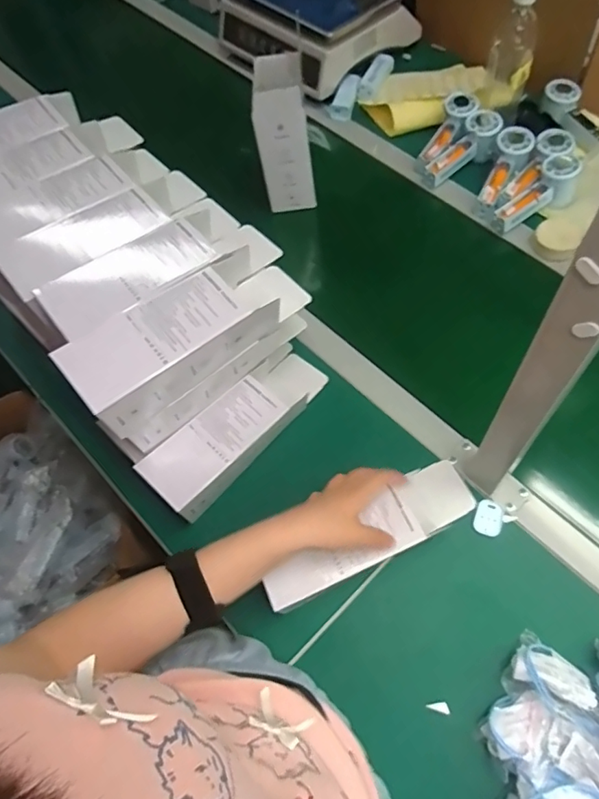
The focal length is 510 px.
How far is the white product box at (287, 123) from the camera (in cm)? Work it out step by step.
Edges: (271, 54), (290, 212)
Real size ≈ 23.7 cm
Size in the image = sqrt((290 - 271)^2 + (212 - 54)^2) = 159 px
Depth = focal length * real size / size in the image = 510 * 23.7 / 159 = 76.0 cm
